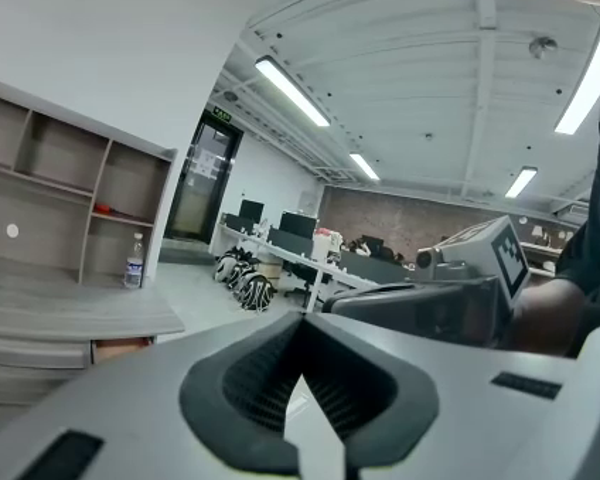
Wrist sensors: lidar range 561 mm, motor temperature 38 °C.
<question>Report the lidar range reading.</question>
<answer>561 mm</answer>
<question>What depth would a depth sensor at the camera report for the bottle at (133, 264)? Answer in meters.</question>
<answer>Maybe 0.72 metres.</answer>
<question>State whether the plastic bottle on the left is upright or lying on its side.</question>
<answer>Upright.</answer>
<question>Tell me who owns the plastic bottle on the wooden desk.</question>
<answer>Can't tell from the photo.</answer>
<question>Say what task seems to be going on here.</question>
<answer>Unclear; perhaps someone handling another gripper device.</answer>
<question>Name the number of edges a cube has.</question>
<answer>12</answer>
